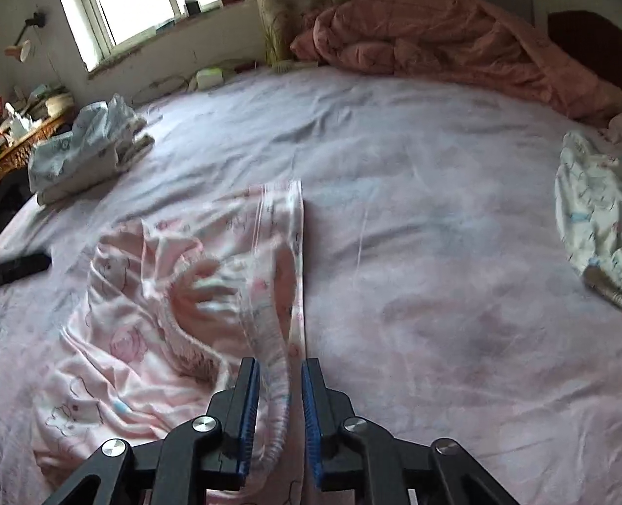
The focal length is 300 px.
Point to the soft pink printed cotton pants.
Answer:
(164, 302)

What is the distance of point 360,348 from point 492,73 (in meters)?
0.799

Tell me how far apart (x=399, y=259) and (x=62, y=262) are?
40.1 centimetres

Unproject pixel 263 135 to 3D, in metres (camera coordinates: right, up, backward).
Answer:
(-0.071, 0.186, -0.449)

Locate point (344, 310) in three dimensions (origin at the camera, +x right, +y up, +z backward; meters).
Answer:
(0.021, -0.037, -0.190)

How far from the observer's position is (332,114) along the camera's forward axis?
48.0 centimetres

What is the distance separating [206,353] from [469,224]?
0.225m

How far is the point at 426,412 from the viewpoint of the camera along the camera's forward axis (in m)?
0.129

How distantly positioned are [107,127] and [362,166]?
0.459 meters

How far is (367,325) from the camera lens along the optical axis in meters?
0.177

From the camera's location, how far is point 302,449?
0.385 ft

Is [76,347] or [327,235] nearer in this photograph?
[76,347]

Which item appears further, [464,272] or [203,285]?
[464,272]

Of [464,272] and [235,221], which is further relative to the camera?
[235,221]

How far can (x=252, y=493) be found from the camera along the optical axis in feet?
0.314

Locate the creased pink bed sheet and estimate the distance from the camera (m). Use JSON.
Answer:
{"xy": [428, 204], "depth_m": 0.262}

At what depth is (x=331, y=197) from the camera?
29.3 centimetres

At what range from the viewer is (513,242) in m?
0.208

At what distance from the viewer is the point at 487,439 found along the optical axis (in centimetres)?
11.0
